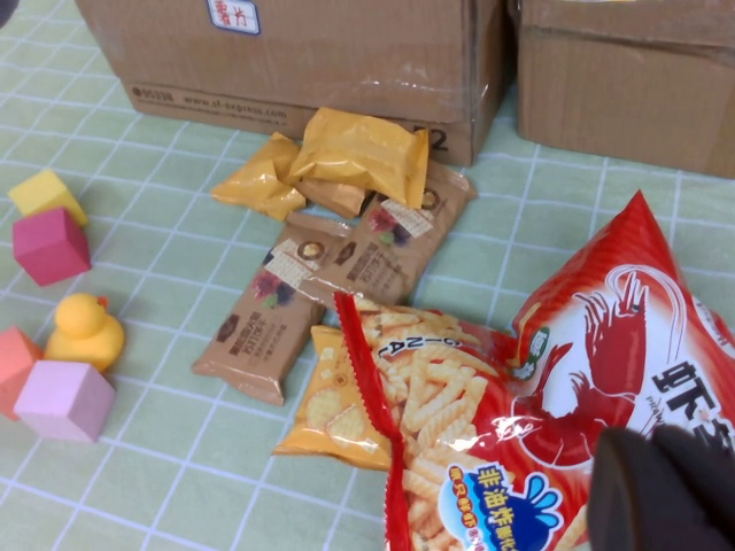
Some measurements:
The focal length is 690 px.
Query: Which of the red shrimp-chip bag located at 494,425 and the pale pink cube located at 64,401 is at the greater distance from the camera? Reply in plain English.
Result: As for the red shrimp-chip bag located at 494,425 and the pale pink cube located at 64,401, the farther away is the pale pink cube.
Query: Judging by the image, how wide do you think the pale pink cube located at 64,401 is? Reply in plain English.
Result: The pale pink cube located at 64,401 has a width of 5.0 cm.
